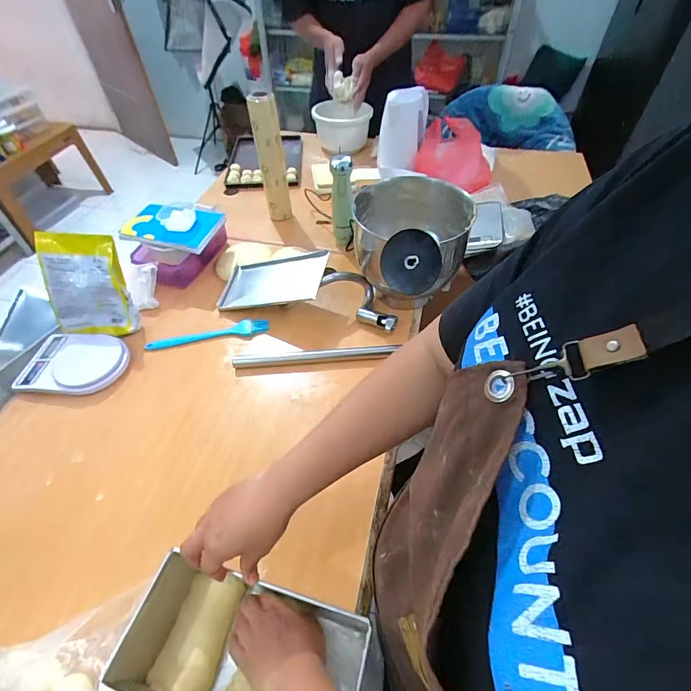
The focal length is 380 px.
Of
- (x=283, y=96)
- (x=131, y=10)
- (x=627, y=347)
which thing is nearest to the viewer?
(x=627, y=347)

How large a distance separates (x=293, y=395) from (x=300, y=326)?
162mm

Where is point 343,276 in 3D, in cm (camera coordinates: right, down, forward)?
(-0.4, -14.2, 78.3)

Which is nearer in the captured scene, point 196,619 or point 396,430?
point 396,430

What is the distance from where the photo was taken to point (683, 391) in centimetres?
16.5

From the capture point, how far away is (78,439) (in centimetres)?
64.8

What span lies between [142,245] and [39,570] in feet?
2.030

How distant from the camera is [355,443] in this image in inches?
15.06

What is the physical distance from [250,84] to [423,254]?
8.011 feet

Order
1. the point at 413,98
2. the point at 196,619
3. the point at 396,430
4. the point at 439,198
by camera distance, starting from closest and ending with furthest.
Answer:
the point at 396,430 < the point at 196,619 < the point at 439,198 < the point at 413,98

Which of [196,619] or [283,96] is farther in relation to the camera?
[283,96]

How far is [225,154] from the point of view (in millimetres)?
2512

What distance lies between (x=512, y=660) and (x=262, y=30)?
8.902ft

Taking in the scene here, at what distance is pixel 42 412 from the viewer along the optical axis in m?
0.681

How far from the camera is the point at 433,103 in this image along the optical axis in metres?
2.306

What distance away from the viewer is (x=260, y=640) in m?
0.408

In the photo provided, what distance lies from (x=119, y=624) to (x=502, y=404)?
56.7cm

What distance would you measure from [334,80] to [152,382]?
42.83 inches

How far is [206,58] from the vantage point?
2.204m

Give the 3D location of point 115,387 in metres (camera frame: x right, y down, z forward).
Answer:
(-0.432, 0.079, 0.710)

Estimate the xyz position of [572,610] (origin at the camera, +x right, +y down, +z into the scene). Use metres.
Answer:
(0.093, 0.108, 0.155)

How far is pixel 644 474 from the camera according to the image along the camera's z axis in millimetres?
166

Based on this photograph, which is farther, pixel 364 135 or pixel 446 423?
pixel 364 135
